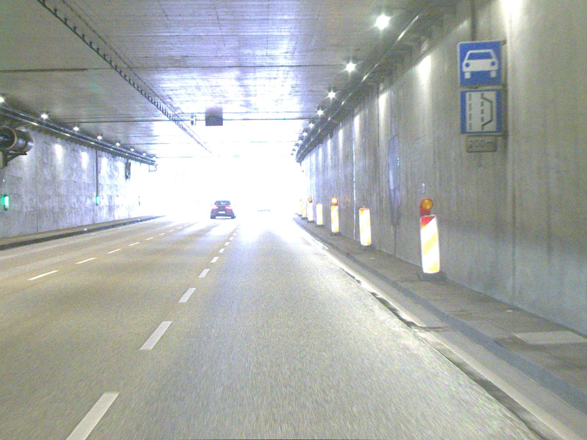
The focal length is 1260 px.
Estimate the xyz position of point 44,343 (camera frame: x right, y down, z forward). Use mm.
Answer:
(-2723, 1338, 13722)

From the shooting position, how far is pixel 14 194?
1771 inches

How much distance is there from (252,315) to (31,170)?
32667mm

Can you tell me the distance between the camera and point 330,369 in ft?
38.3

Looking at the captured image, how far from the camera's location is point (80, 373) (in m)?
11.2

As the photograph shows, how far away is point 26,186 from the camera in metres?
47.5

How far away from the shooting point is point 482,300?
57.9ft

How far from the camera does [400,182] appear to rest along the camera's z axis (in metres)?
32.2

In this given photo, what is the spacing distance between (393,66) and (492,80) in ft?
43.1

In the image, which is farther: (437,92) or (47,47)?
(47,47)

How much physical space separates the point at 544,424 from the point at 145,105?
3970 centimetres

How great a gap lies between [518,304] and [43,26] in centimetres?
1316

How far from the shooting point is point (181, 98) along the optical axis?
44.3 metres

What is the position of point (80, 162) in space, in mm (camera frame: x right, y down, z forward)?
(-10327, -2759, 60915)

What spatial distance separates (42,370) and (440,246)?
1142 centimetres

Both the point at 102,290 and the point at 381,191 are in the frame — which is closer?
the point at 102,290

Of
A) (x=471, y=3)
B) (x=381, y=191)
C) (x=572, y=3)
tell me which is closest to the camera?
(x=572, y=3)

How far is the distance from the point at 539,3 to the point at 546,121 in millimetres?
1438

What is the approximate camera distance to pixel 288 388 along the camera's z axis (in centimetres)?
1050

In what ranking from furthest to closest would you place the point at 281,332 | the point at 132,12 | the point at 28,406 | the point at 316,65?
the point at 316,65 → the point at 132,12 → the point at 281,332 → the point at 28,406

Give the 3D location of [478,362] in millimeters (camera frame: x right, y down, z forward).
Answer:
(1784, 1365, 12174)

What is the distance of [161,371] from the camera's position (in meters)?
11.4

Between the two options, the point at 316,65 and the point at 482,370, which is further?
the point at 316,65
